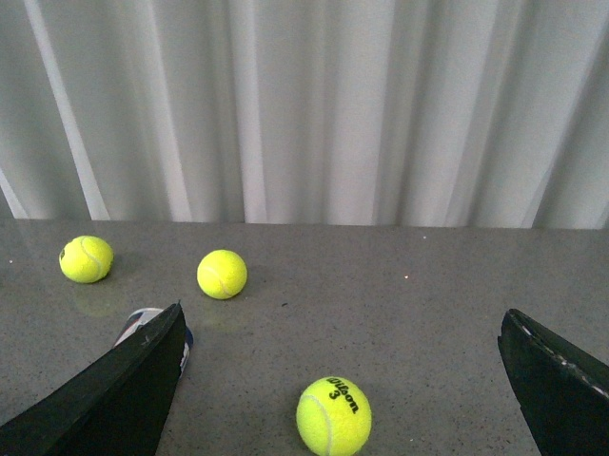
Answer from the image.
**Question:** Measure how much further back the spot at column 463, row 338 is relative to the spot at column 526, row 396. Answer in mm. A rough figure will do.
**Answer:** 384 millimetres

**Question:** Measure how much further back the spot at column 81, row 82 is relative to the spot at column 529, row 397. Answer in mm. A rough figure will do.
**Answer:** 493 millimetres

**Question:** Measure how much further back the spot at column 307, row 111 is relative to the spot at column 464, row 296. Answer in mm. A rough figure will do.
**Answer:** 85 millimetres

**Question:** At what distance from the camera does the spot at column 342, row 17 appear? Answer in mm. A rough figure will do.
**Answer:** 545 millimetres

